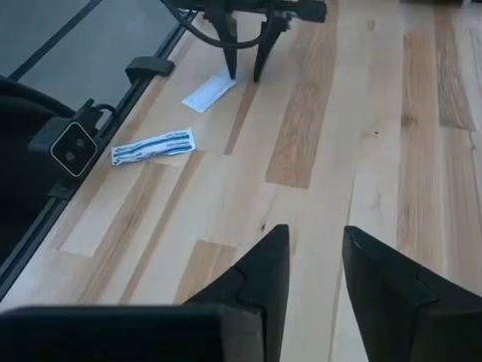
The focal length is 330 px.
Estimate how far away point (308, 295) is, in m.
0.260
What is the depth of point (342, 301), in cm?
25.7
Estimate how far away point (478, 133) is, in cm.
35.4
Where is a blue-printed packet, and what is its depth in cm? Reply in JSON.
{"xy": [175, 142], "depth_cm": 34.8}
